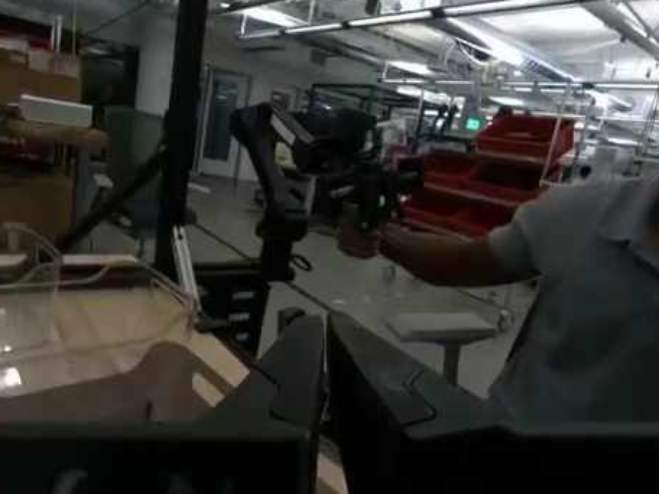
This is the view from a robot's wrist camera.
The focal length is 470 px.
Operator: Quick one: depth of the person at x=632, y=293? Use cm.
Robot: Looks like 52.7cm.
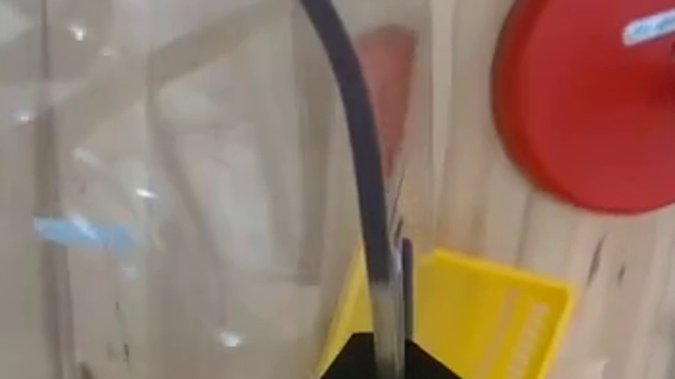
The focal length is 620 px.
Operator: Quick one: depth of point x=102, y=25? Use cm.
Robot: Looks like 30.5cm.
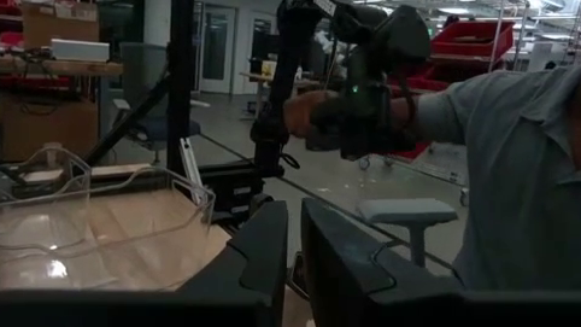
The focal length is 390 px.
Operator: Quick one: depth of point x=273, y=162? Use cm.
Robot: Looks like 97.2cm.
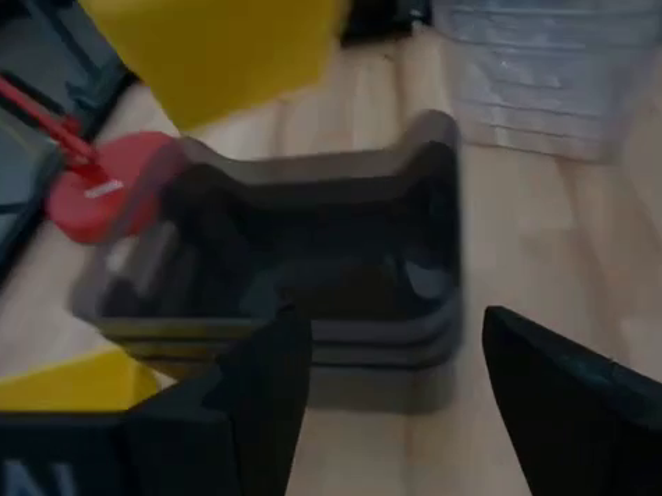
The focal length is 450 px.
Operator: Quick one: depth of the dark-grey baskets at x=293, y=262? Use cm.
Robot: Looks like 36.4cm.
